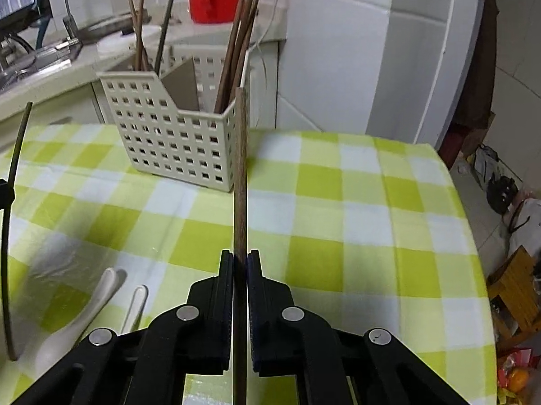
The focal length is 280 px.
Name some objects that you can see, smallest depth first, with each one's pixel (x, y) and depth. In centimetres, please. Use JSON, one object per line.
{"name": "white spoon", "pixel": [58, 344], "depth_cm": 18.3}
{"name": "white plastic basket", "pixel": [159, 137], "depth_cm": 29.2}

